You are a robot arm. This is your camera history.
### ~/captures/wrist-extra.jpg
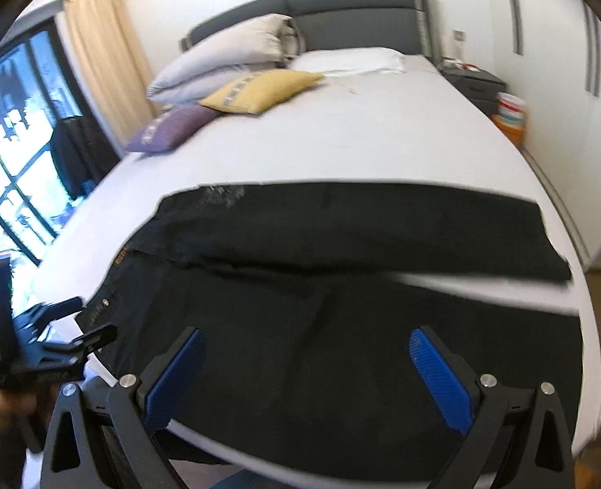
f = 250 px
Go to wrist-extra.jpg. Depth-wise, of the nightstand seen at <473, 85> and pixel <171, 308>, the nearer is pixel <171, 308>.
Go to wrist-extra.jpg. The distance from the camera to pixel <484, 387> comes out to 57 millimeters.
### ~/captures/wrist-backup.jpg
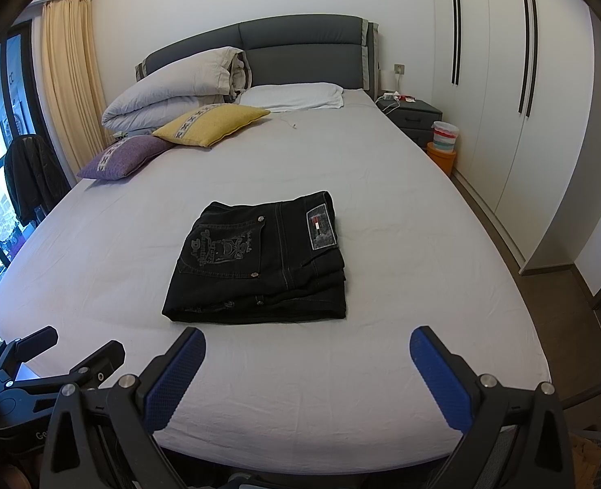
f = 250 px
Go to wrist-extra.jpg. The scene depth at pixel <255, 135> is 696 millimeters.
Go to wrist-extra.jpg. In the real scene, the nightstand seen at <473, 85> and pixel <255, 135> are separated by 1611 millimeters, point to point.
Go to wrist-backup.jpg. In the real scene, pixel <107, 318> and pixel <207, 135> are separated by 802 millimeters, point to point.
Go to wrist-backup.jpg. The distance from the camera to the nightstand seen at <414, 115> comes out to 1611 millimeters.
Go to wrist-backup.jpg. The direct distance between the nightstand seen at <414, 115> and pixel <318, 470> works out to 2077 millimeters.
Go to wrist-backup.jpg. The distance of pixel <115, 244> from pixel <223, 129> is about 669 millimeters.
